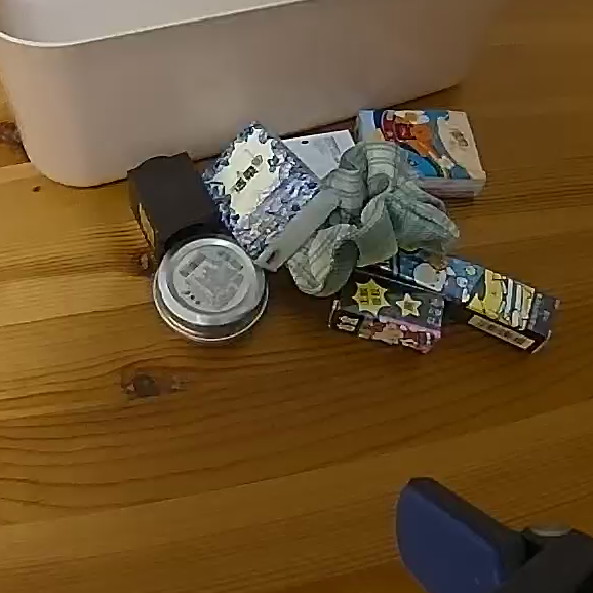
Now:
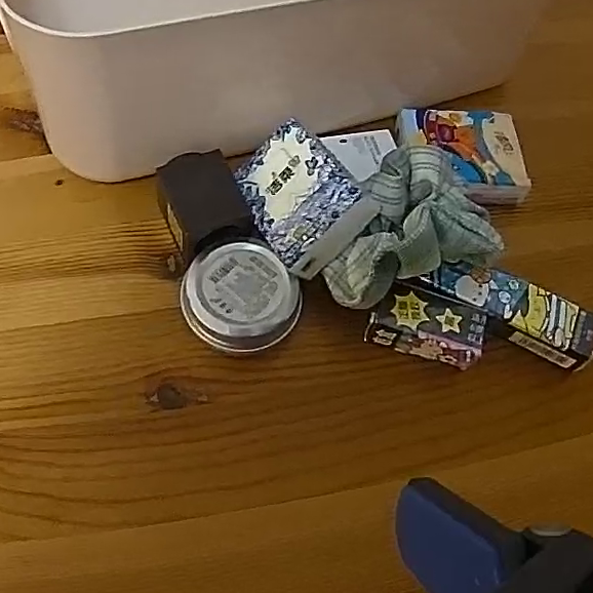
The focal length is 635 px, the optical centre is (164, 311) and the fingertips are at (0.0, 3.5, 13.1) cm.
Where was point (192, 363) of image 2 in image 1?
[166, 354]
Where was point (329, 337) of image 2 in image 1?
[296, 325]
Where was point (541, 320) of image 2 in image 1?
[498, 303]
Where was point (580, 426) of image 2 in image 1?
[540, 404]
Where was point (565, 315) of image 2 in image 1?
[521, 298]
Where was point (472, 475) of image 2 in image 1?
[439, 453]
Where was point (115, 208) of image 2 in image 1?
[91, 212]
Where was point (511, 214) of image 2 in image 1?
[469, 207]
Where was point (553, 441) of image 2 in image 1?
[514, 420]
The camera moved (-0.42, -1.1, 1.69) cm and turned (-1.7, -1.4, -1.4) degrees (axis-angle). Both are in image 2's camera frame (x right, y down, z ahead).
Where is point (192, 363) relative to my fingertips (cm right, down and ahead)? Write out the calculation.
Match in image 1: (166, 354)
Lens distortion: small
With the camera's turn undone = (166, 354) rotated by (1.7, 1.4, 1.4) degrees = (181, 335)
Shift in y = 335 - 363 = -28 px
Pixels from centre = 335 - 311 = 24 px
Depth = (focal length × move down - pixels from centre × move ahead) / shift = (635 × (-1.1) - 24 × 1.69) / (-28) = (-698.5 - 40.56) / (-28) = -739.06 / (-28) = 26.4 cm
Right of the camera = (x - centre x) × depth / focal length = (192 - 164) × 26.4 / 635 = 1.2 cm
Down from the camera = (y - centre y) × depth / focal length = (363 - 311) × 26.4 / 635 = 2.2 cm
From the fingertips = (right, down, depth) - fingertips = (1.2, 2.2, 26.4) - (0.0, 3.5, 13.1) = (1.2, -1.3, 13.3) cm
Would closing now pinch that exact spot? no
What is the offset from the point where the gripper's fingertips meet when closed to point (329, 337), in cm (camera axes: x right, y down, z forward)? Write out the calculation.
Match in image 1: (296, 325)
Lens distortion: small
With the camera's turn undone = (296, 325) rotated by (1.7, 1.4, 1.4) degrees = (312, 310)
Shift in y = 310 - 337 = -27 px
Pixels from centre = 310 - 311 = -1 px
Depth = (focal length × move down - pixels from centre × move ahead) / shift = (635 × (-1.1) - (-1) × 1.69) / (-27) = (-698.5 - (-1.69)) / (-27) = -696.81 / (-27) = 25.8 cm
Right of the camera ≈ 6.9 cm
Down from the camera ≈ 1.1 cm
From the fingertips = (right, down, depth) - fingertips = (6.9, 1.1, 25.8) - (0.0, 3.5, 13.1) = (6.9, -2.4, 12.7) cm
Would closing now pinch that exact spot? no
